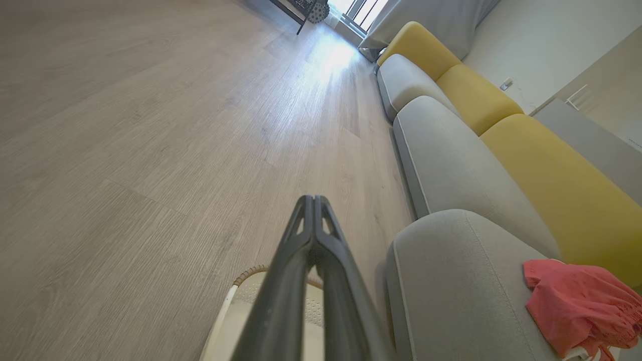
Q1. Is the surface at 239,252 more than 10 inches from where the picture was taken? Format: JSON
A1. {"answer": true}

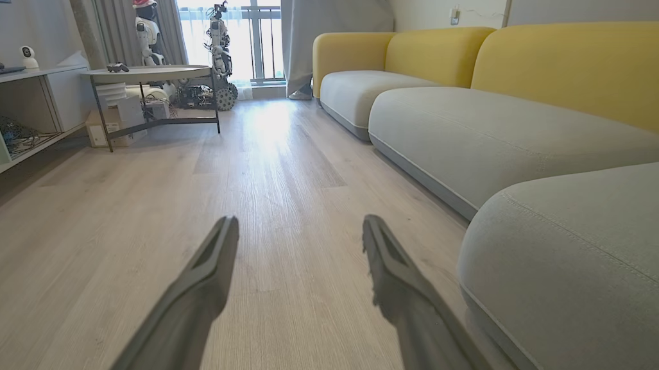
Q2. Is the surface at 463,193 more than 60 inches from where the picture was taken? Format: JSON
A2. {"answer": false}

